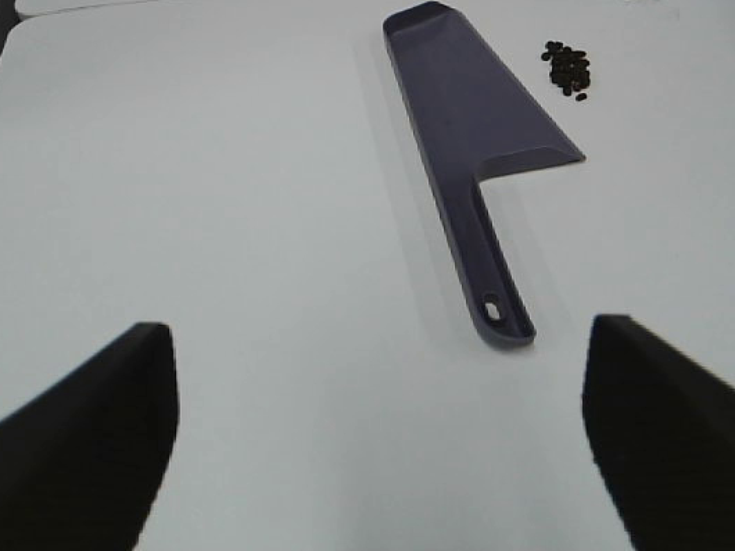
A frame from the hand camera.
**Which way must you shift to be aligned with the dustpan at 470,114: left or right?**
Right.

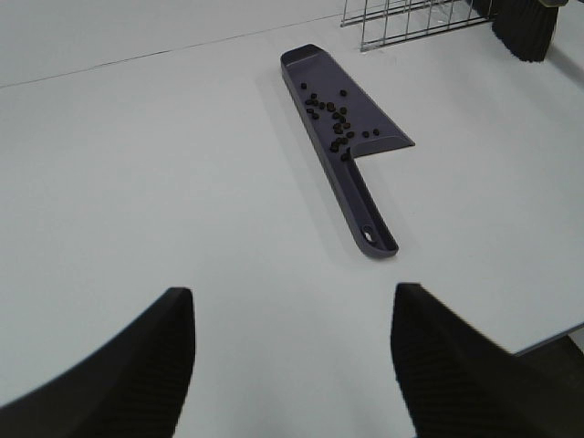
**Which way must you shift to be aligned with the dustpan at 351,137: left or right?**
Right.

